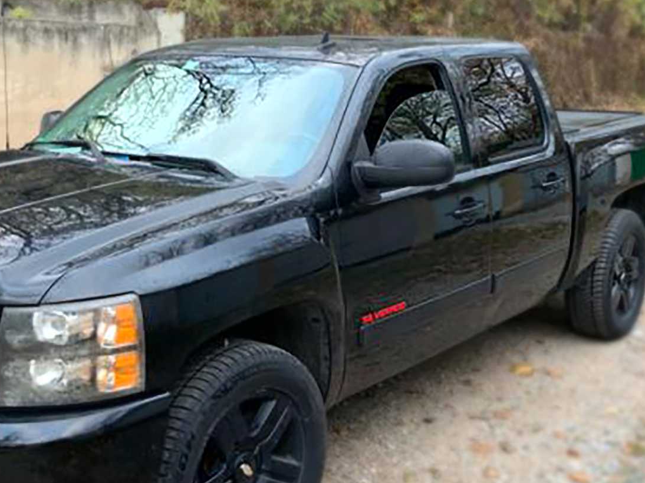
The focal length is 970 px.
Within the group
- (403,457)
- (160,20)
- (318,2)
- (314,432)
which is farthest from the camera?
(318,2)

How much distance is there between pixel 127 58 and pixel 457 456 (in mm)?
6984

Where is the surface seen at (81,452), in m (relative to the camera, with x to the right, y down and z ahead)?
(-0.69, 0.60, 2.75)

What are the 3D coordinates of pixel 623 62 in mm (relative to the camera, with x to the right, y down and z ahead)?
(6413, -3838, 20925)

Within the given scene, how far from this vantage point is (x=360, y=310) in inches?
150

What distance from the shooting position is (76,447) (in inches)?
108

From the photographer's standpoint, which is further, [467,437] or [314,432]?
[467,437]

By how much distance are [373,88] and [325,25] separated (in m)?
9.50

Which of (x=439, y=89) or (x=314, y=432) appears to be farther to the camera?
(x=439, y=89)

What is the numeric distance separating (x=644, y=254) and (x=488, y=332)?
44.5 inches

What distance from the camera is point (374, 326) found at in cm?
391

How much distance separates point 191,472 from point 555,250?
9.38 ft

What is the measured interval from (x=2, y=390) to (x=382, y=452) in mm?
2127

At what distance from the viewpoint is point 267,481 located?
11.2 feet

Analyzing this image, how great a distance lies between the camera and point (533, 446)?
4617 mm

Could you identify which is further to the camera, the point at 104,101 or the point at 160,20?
the point at 160,20

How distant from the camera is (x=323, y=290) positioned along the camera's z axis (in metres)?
3.55

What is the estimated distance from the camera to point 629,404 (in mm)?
5189

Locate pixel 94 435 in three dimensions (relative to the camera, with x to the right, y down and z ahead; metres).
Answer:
(-0.65, 0.55, 2.77)

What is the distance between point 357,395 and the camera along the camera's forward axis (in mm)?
5063

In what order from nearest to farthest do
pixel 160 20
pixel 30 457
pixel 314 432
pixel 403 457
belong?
pixel 30 457, pixel 314 432, pixel 403 457, pixel 160 20

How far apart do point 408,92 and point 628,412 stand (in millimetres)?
2078

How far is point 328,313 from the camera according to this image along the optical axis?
11.8ft
